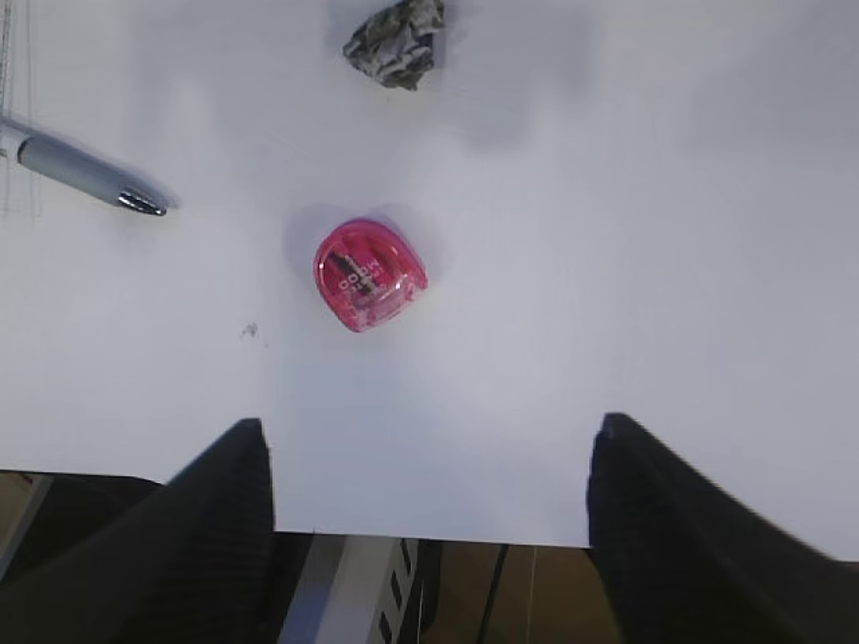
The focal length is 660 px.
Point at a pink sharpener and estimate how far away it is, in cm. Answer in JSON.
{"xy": [369, 274], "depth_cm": 24.9}
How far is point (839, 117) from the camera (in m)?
0.241
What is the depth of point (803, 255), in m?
0.255
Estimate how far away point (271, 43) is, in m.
0.243
